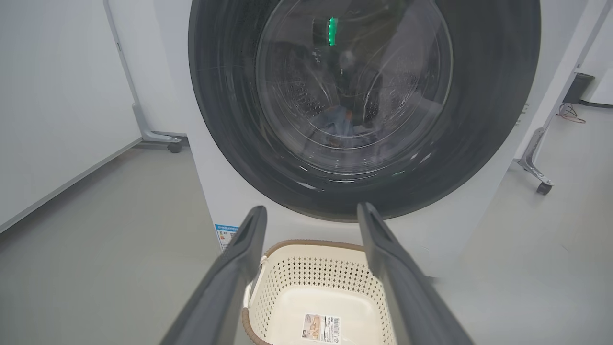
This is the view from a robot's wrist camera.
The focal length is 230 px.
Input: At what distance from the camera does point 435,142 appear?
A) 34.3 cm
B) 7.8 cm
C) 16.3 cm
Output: A
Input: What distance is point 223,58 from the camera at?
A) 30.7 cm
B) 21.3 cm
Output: A
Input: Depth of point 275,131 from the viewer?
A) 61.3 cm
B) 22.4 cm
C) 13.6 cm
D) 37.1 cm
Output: D
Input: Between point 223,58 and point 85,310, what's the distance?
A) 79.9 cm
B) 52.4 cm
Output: B
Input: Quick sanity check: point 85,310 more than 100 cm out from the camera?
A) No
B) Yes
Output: A
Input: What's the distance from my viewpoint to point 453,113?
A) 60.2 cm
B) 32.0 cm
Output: B
